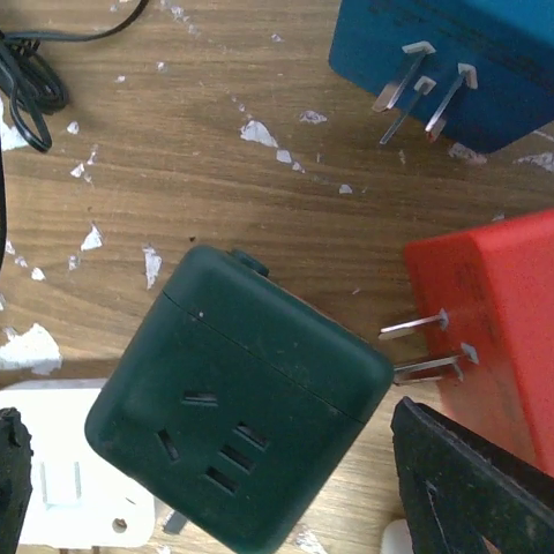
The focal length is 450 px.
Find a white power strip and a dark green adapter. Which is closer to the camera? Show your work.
White power strip: pixel (87, 504), depth ~ 15.2 cm
Dark green adapter: pixel (238, 397), depth ~ 9.9 cm
Depths: 9.9 < 15.2
Closer to the camera: dark green adapter
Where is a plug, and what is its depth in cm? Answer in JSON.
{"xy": [500, 60], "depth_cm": 10.2}
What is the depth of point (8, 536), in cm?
8.7
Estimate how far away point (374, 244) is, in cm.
15.0
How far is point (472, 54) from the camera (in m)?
0.104
